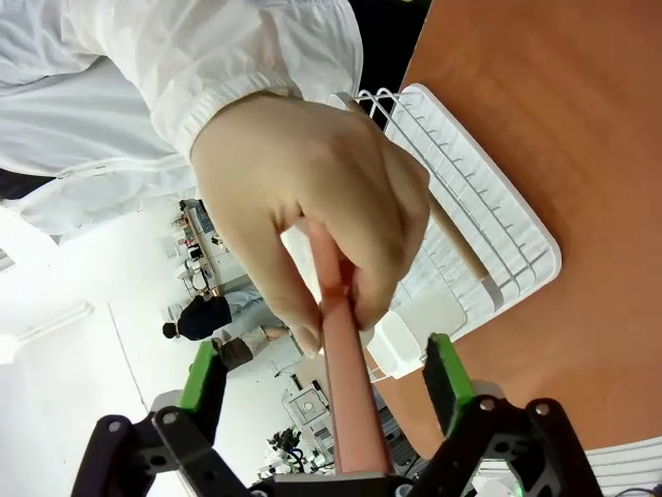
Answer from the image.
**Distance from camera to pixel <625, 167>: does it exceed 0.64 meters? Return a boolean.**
False

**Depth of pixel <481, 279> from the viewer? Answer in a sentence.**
In camera coordinates, pixel <481, 279> has a depth of 0.317 meters.

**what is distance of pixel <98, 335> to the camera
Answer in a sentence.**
Pixel <98, 335> lies at roughly 4.473 meters from the camera.

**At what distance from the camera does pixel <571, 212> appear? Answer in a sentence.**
Judging by eye, pixel <571, 212> is 0.349 meters from the camera.

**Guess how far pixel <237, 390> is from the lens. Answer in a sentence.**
Seen from the camera, pixel <237, 390> lies at a depth of 4.598 meters.

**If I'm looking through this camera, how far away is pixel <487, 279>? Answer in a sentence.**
In camera coordinates, pixel <487, 279> has a depth of 0.316 meters.

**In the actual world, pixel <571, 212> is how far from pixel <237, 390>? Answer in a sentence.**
From pixel <571, 212> to pixel <237, 390> it is 4.859 meters.

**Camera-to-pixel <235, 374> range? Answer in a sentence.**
Measured from the camera, pixel <235, 374> is 4.695 meters away.

